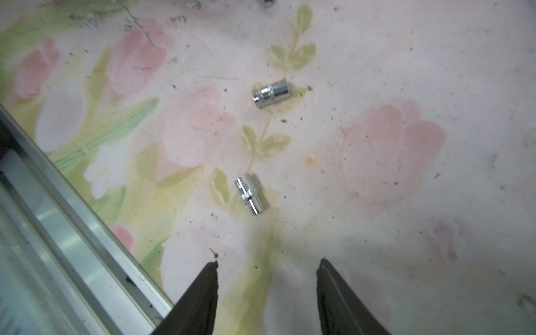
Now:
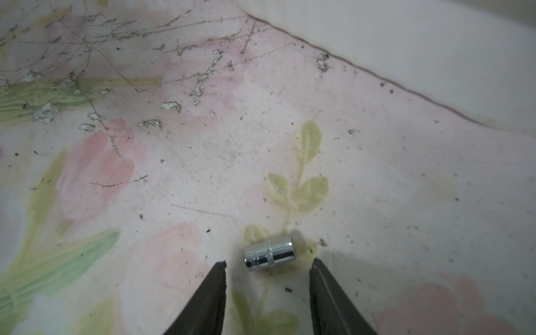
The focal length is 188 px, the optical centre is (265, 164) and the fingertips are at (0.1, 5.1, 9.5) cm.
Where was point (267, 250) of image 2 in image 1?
[269, 89]
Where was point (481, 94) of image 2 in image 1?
out of view
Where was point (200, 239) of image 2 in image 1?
[219, 96]
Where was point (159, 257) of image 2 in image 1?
[189, 111]
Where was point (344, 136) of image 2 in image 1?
[330, 12]
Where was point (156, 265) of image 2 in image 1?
[187, 117]
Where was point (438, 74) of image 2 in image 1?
out of view
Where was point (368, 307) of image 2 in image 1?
[339, 125]
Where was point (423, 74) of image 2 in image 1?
out of view
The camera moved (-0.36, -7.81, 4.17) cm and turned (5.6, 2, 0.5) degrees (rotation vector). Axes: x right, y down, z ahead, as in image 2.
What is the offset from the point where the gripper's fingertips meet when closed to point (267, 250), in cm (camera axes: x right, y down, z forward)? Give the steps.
Same point in image 1: (269, 89)
Lens distortion: small, but non-square pixels can throw off triangulation
Depth ~ 10.0 cm
Right of the camera ~ 0.1 cm
Down from the camera ~ 4.2 cm
Offset = (right, down, depth) - fingertips = (0.1, 4.2, 10.0) - (0.1, 5.1, 9.5) = (0.0, -0.9, 0.5) cm
Between the fingers? maybe
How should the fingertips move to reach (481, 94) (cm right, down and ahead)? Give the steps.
Same point in image 1: out of view, so can't triangulate
Depth ~ 8.4 cm
Right of the camera = (x - centre x) * depth / focal length = (481 - 265) * 8.4 / 188 = 9.7 cm
Down from the camera = (y - centre y) * depth / focal length = (94 - 164) * 8.4 / 188 = -3.1 cm
Offset = (right, down, depth) - fingertips = (9.7, -3.1, 8.4) - (0.1, 5.1, 9.5) = (9.6, -8.2, -1.1) cm
Between the fingers? no
